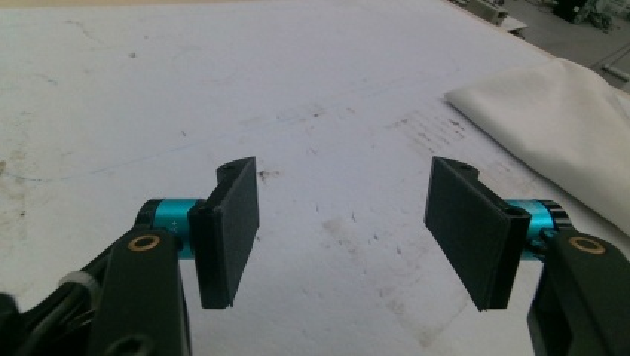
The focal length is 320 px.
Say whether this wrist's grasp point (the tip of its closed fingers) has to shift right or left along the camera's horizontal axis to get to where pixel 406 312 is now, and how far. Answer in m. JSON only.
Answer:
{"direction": "right", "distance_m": 0.033}

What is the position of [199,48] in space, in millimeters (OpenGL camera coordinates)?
(-100, 113, -279)

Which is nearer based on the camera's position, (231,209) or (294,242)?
(231,209)

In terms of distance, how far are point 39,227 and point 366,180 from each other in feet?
0.56

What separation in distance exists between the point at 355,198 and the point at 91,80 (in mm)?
196

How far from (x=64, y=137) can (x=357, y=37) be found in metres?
0.30

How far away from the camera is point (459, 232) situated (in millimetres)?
92

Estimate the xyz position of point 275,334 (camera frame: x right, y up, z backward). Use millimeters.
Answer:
(-16, -65, -133)

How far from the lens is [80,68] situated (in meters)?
0.23

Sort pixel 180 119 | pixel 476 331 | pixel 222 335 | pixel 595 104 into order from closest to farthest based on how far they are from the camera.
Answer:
1. pixel 222 335
2. pixel 476 331
3. pixel 180 119
4. pixel 595 104

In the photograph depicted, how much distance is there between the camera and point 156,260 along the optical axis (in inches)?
2.48

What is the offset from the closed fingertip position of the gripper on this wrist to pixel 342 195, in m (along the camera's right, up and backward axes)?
(0.007, -0.008, -0.083)

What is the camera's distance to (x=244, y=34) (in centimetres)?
31.4

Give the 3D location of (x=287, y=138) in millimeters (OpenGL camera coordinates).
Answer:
(-19, 27, -220)

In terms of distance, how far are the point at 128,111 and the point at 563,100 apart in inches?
15.31

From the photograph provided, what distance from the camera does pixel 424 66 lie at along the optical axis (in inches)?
13.84

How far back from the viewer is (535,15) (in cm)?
314.5

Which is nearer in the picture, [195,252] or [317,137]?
[195,252]

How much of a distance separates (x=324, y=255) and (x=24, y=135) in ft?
0.58

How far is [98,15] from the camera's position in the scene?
28.3 cm

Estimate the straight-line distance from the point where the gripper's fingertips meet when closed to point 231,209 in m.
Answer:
0.04

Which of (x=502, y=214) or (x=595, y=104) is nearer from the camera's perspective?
(x=502, y=214)

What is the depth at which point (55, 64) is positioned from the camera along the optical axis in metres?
0.22

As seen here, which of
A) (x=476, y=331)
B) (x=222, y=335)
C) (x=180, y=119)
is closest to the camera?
(x=222, y=335)

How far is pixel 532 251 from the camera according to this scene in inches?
3.01

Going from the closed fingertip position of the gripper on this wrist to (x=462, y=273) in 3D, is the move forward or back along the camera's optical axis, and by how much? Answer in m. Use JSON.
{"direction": "back", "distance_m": 0.022}

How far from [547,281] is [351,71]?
26.8 cm
